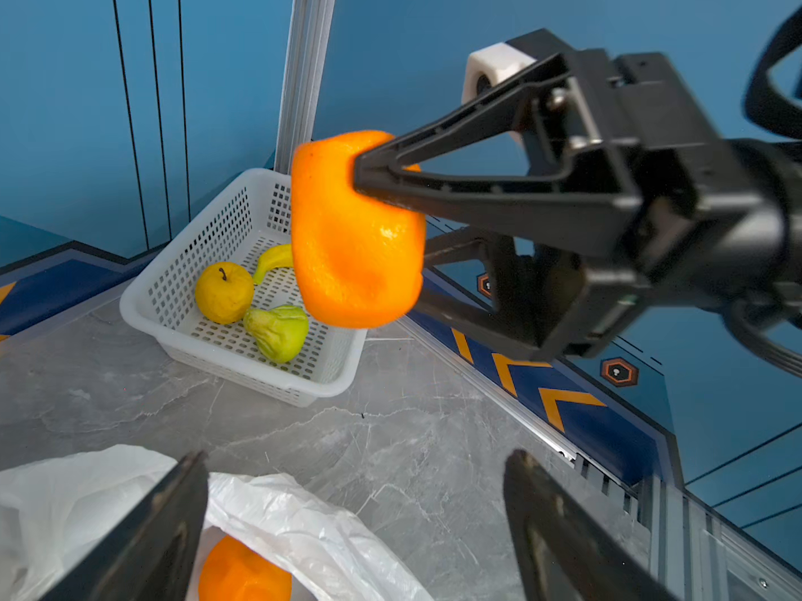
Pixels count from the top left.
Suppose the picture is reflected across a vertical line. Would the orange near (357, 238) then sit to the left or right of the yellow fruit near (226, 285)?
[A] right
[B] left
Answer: B
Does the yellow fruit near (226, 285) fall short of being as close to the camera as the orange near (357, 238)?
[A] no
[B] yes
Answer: B
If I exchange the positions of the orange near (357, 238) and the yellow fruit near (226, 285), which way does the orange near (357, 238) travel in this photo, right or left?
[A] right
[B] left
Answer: B
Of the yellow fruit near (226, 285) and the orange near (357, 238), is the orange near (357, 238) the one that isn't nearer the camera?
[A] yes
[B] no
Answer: B
